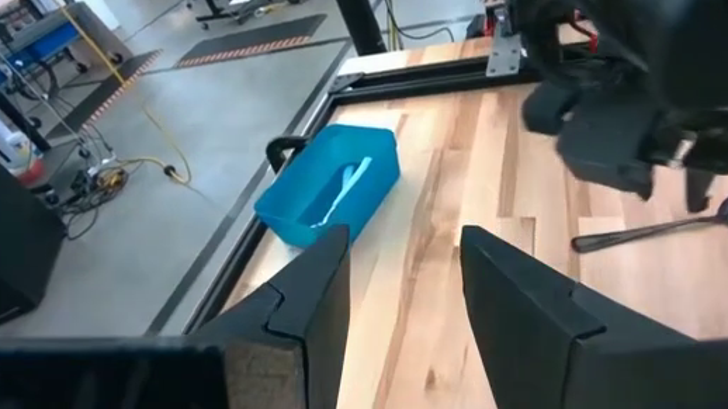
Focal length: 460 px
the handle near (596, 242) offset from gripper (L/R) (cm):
right by 22
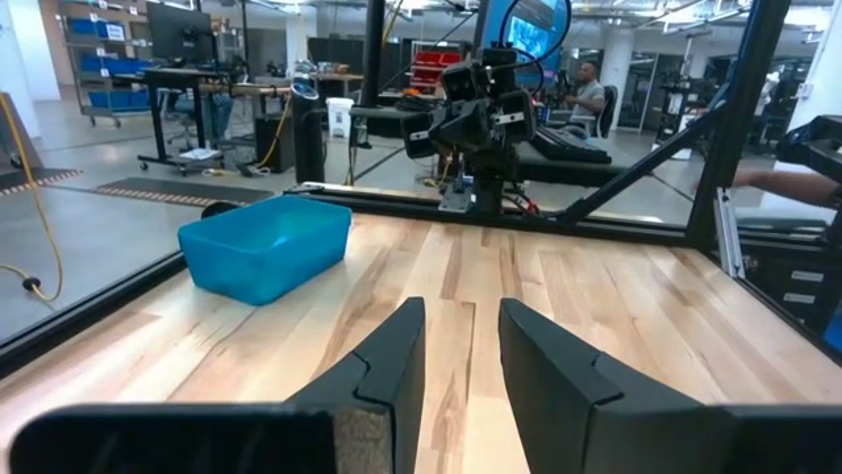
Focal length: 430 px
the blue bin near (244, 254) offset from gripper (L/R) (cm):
left by 20
